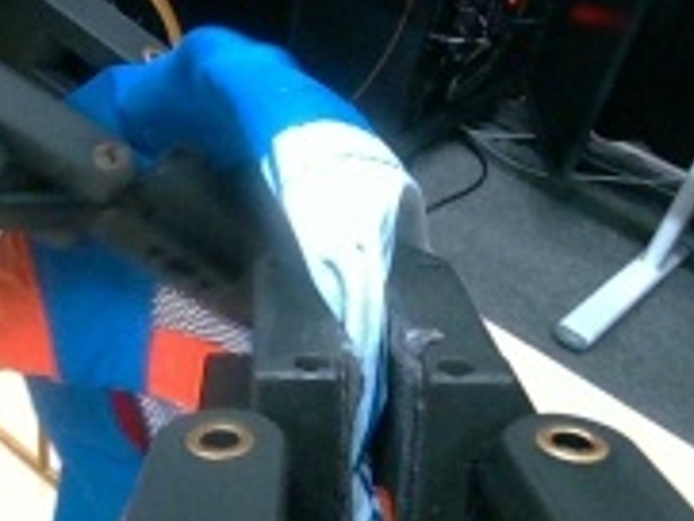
### Quick one: depth of the surface at (584, 277), in cm? Tell me briefly.
177 cm from the camera.

### Quick one: depth of the surface at (423, 465), in cm? Tell me briefly.
8 cm from the camera.

### Quick one: depth of the surface at (450, 499), in cm? Tell me briefly.
8 cm from the camera.

### Quick one: depth of the surface at (688, 158), in cm? Tell me briefly.
209 cm from the camera.

### Quick one: depth of the surface at (619, 415), in cm? Tell me briefly.
54 cm from the camera.

### Quick one: depth of the surface at (504, 78), in cm? Tell me briefly.
217 cm from the camera.

### What depth would a depth sensor at the camera report for the surface at (277, 446), in cm? Tell me briefly.
Roughly 7 cm.

